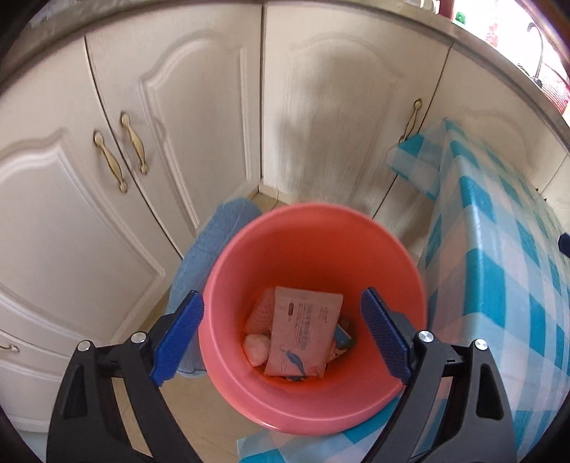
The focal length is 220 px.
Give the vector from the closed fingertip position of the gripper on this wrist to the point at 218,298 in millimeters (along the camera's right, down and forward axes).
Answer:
(-54, 22, 49)

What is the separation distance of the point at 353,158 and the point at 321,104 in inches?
6.57

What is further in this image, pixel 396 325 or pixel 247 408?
pixel 247 408

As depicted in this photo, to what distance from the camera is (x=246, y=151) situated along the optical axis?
621 millimetres

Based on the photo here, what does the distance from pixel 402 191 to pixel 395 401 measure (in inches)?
20.98

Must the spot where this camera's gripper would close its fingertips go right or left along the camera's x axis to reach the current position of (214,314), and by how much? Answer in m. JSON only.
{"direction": "left", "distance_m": 0.054}

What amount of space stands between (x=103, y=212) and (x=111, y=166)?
0.280ft

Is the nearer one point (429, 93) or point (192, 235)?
point (429, 93)

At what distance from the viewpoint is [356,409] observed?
12.8 cm

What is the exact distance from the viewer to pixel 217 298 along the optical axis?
0.175m

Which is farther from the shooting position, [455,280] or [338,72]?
[338,72]

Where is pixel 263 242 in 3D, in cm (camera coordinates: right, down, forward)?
(-2.0, 0.9, 23.0)

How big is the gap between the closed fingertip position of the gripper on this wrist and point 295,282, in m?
0.234

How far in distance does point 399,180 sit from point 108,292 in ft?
2.473

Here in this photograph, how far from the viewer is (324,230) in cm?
25.0

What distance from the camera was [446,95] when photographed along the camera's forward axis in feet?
0.941

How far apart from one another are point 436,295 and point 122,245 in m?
0.503

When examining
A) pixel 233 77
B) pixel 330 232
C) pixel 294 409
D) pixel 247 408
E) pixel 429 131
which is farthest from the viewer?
pixel 233 77

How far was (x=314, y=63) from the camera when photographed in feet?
1.275

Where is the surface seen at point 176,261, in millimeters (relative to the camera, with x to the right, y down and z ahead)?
(-291, 77, 551)

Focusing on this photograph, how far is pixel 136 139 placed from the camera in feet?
0.881

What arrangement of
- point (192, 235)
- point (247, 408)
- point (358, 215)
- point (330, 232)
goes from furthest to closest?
point (192, 235), point (330, 232), point (358, 215), point (247, 408)

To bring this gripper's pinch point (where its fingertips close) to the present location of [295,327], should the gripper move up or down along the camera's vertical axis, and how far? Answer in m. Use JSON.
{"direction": "down", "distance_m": 0.097}

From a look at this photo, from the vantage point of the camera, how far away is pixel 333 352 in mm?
287

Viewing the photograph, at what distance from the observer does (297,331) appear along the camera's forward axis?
0.286 metres

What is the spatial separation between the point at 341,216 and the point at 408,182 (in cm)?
39.8

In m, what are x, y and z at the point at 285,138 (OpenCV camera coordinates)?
(0.010, -0.280, 0.606)
